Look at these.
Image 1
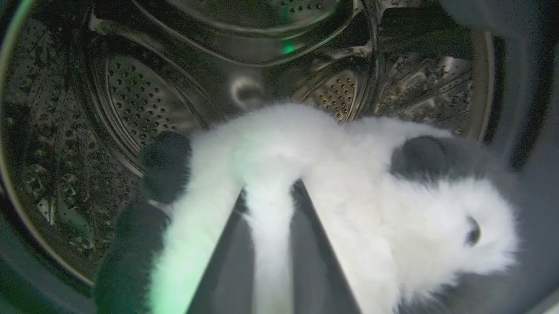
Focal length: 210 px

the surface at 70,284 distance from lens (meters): 0.145
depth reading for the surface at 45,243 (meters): 0.136
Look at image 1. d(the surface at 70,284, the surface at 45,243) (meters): 0.035
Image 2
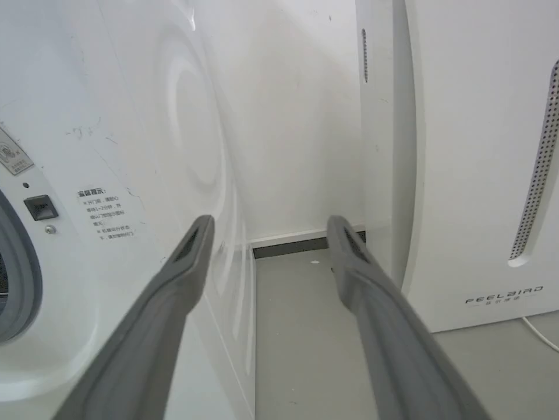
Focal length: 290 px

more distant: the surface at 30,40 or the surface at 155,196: surface at 155,196
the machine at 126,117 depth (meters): 0.223
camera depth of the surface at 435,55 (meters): 0.331
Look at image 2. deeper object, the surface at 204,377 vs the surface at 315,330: surface at 315,330
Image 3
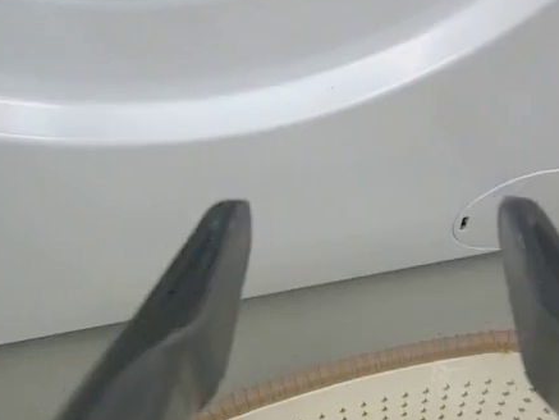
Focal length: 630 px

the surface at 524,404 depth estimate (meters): 0.375
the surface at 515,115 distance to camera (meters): 0.350
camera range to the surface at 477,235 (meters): 0.475
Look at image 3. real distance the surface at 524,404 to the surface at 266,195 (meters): 0.204
